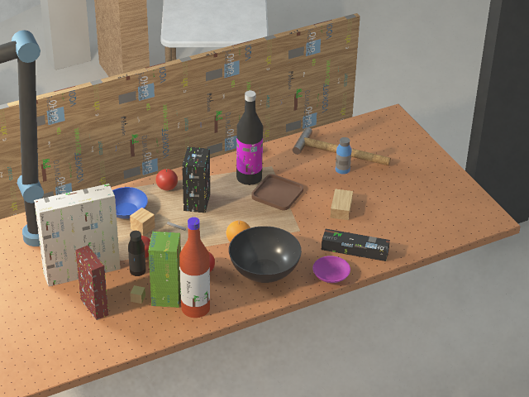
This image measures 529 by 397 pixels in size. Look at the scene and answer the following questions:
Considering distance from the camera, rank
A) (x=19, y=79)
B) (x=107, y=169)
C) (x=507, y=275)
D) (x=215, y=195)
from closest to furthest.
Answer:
(x=19, y=79) → (x=215, y=195) → (x=107, y=169) → (x=507, y=275)

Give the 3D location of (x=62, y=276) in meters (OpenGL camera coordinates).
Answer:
(-0.541, -0.209, -3.423)

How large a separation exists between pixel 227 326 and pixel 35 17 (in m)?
3.254

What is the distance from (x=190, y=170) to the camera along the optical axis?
358.1 cm

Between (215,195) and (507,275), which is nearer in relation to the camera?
(215,195)

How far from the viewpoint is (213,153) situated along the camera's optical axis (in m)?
4.263

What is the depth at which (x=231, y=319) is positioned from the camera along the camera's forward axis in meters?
3.344

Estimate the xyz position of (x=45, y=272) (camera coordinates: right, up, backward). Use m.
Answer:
(-0.588, -0.198, -3.429)

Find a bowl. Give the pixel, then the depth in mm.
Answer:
(331, 269), 3494 mm

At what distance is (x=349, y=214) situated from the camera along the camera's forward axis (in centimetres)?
366.4

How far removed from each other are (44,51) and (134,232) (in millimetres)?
2746

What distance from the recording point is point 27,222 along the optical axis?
3.522m

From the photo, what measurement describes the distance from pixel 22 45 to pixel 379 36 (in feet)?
10.460

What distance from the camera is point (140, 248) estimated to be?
3.408m

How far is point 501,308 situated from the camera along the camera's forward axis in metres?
4.685

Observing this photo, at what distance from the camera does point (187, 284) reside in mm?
3278

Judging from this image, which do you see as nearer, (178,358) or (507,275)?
(178,358)

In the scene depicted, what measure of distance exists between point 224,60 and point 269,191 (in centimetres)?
53.2
